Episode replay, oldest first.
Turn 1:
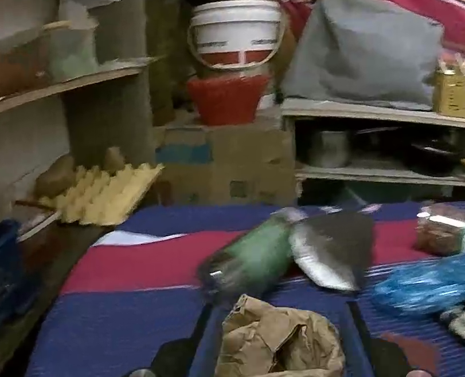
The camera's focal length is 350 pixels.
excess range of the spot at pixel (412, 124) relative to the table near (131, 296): 667 mm
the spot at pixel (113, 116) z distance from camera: 890 mm
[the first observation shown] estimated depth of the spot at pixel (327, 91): 1083 mm
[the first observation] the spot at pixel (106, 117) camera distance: 896 mm
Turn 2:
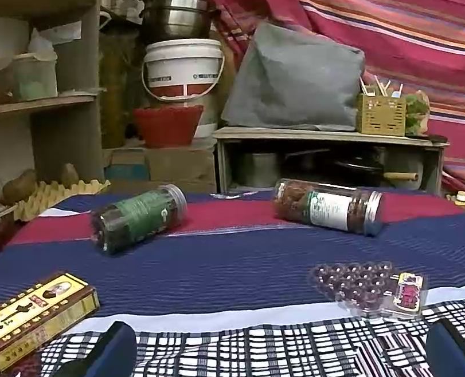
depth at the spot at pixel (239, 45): 1419 mm
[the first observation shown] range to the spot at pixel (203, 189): 944 mm
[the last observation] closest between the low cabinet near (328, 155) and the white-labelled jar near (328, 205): the white-labelled jar
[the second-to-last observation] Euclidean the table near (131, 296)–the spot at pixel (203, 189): 616 mm
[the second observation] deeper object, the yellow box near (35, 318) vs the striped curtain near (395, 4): the striped curtain
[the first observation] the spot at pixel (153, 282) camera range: 357 mm
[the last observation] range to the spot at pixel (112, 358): 91 mm
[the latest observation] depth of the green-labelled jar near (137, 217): 427 mm
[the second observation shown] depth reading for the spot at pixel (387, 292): 284 mm
